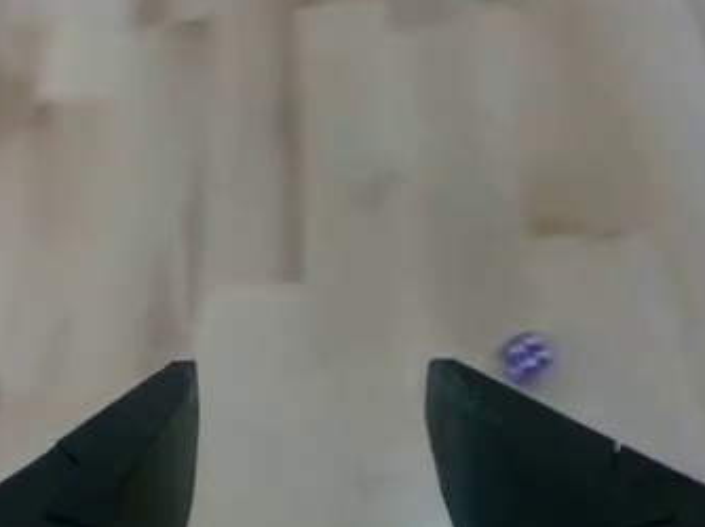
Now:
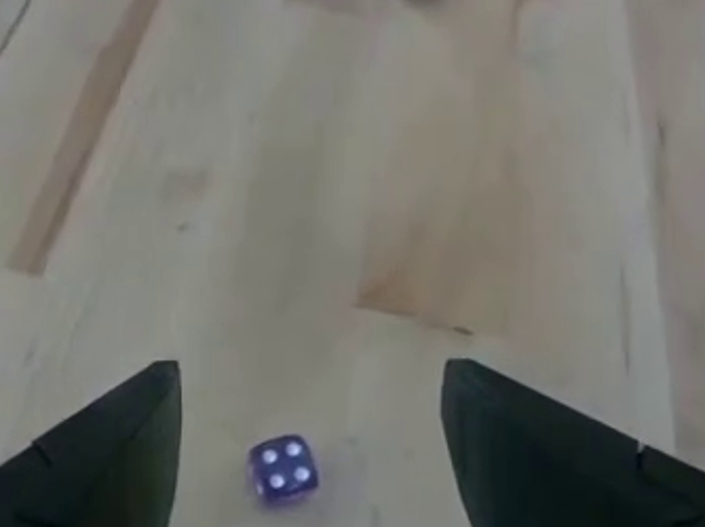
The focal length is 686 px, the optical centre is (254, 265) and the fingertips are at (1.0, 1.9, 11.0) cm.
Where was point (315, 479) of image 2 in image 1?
[551, 356]
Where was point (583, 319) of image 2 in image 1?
[698, 200]
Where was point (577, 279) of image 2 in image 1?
[684, 172]
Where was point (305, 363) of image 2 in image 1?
[510, 286]
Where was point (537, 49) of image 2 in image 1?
[596, 2]
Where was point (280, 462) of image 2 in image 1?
[522, 351]
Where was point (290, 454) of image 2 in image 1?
[527, 344]
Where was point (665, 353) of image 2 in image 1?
out of view
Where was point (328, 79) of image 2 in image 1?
[447, 77]
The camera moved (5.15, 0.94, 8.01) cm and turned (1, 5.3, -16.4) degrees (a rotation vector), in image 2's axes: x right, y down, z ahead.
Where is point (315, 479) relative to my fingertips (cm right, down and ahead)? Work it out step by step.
Match in image 1: (551, 356)
Lens distortion: small
With the camera's turn undone = (551, 356) rotated by (-1, -5.3, 16.4) degrees = (442, 434)
Parallax in x = 442 − 315 = 127 px
Pixels from centre = 442 − 254 = 188 px
Depth = (focal length × move right − pixels from centre × move ahead) ÷ parallax = (686 × 5.15 − 188 × 8.01) ÷ 127 = (3532.9 − 1505.88) ÷ 127 = 2027.02 ÷ 127 = 16.0 cm
Right of the camera = (x − centre x) × depth ÷ focal length = (315 − 254) × 16.0 ÷ 686 = 1.4 cm
Down from the camera = (y − centre y) × depth ÷ focal length = (479 − 265) × 16.0 ÷ 686 = 5.0 cm
Offset = (right, down, depth) − fingertips = (1.4, 5.0, 16.0) − (1.0, 1.9, 11.0) = (0.4, 3.1, 5.0) cm
Between the fingers? no
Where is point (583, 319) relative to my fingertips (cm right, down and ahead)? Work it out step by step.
Match in image 1: (698, 200)
Lens distortion: small, but there's too little parallax to triangulate reliably
Depth by eye ≈ 19.7 cm
Right of the camera = (x − centre x) × depth ÷ focal length = (583 − 254) × 19.7 ÷ 686 = 9.4 cm
Down from the camera = (y − centre y) × depth ÷ focal length = (319 − 265) × 19.7 ÷ 686 = 1.6 cm
Offset = (right, down, depth) − fingertips = (9.4, 1.6, 19.7) − (1.0, 1.9, 11.0) = (8.4, -0.3, 8.7) cm
Between the fingers? no
